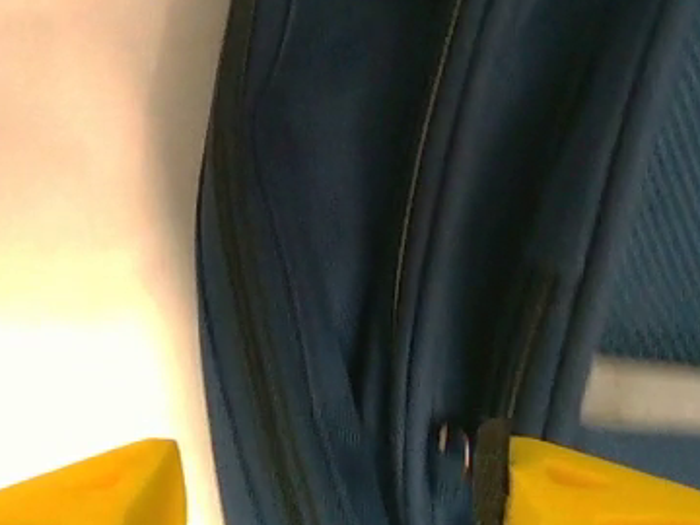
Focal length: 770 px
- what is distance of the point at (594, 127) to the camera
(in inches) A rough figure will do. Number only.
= 5
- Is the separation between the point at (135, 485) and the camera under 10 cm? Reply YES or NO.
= YES
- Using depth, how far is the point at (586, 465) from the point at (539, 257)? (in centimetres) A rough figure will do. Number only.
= 6
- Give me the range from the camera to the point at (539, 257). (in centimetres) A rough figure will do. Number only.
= 14
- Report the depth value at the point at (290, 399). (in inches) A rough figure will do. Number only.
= 5
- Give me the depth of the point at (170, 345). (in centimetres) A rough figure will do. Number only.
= 15
